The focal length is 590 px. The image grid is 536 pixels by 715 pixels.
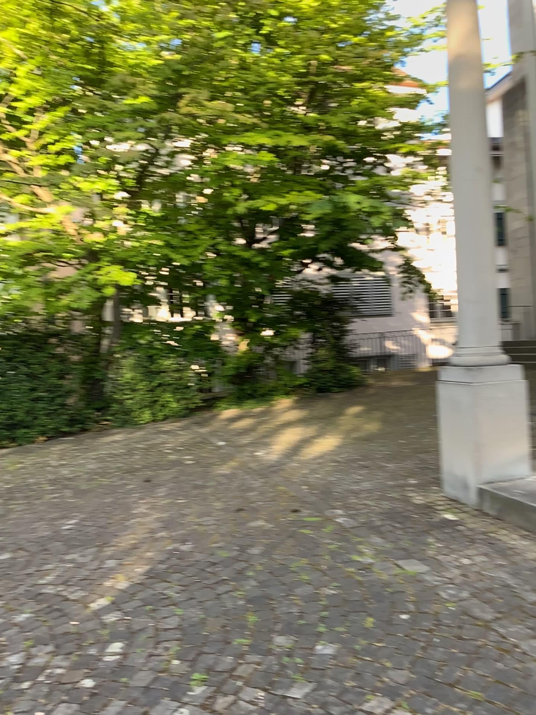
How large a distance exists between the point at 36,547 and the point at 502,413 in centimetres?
327

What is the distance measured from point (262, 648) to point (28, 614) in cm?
128

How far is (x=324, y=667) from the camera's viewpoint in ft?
7.20

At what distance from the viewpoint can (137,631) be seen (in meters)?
2.61

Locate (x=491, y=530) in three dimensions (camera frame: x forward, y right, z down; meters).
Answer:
(3.41, 1.29, 1.04)

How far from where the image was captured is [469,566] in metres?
2.93

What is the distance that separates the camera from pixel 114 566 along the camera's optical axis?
341cm

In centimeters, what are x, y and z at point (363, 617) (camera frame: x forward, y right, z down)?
(252, 41, 114)

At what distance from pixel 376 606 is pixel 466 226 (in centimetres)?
254

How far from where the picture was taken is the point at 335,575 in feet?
9.73

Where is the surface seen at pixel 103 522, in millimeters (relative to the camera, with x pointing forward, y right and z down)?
(4387, -1209, 1275)

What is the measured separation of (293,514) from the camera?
403 cm

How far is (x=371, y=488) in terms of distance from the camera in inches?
175

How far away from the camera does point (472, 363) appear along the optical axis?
4008 millimetres

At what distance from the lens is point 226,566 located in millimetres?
3211

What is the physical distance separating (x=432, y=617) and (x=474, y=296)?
2228 mm
